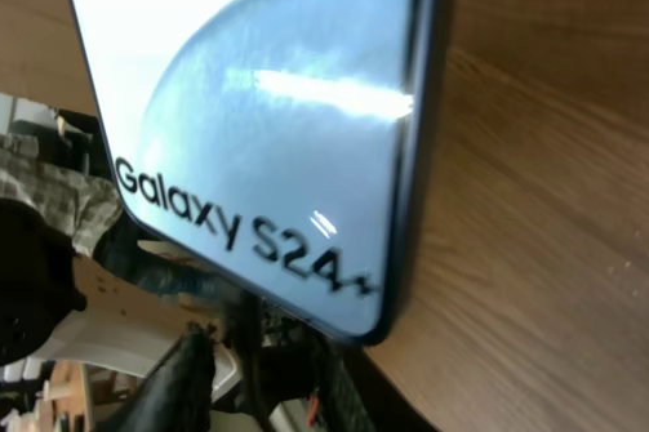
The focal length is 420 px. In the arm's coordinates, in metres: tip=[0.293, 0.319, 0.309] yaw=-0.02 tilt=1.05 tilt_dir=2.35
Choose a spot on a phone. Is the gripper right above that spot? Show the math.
Phone: pixel (265, 66)
Going straight down, the gripper lands at: (641, 313)
Offset right in the image ≈ 0.035 m (as if seen from straight overhead; perspective puts the point's pixel left of the landing spot)
Offset up in the image ≈ 0.045 m
Image right, in the arm's axes = (cos(yaw), sin(yaw)) = (cos(-0.02), sin(-0.02)) = (1.000, -0.020)
Image up, in the arm's axes = (-sin(yaw), cos(yaw)) = (0.020, 1.000)
Move = offset right * image right + offset up * image up = 0.035 * (1.000, -0.020) + 0.045 * (0.020, 1.000) = (0.036, 0.044) m
New position = tip + move = (0.293, 0.319) + (0.036, 0.044) = (0.329, 0.363) m
Distance to move = sqrt(0.036^2 + 0.044^2) = 0.057 m
Lined up (within 0.02 m)? 0.057 >= 0.02, so no
